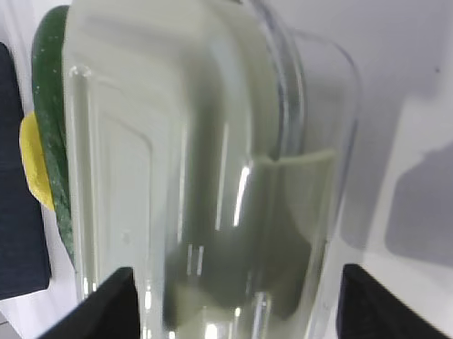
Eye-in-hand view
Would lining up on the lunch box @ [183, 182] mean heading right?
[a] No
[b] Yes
a
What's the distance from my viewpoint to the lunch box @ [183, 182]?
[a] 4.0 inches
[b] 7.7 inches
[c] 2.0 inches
a
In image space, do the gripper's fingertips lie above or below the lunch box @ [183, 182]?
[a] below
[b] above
a
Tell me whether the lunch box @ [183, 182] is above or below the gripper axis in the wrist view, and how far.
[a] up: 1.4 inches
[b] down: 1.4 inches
a
